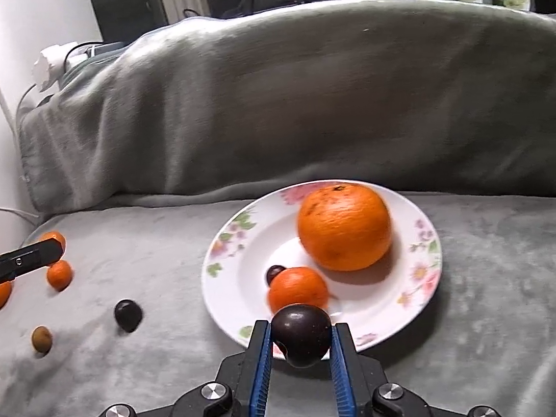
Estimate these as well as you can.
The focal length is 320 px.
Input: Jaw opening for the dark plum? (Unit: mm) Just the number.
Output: 22
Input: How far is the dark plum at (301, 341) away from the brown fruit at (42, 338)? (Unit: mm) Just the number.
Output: 295
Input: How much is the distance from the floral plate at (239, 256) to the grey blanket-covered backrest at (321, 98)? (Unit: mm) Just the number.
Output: 160
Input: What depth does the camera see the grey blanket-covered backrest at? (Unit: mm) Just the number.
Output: 263
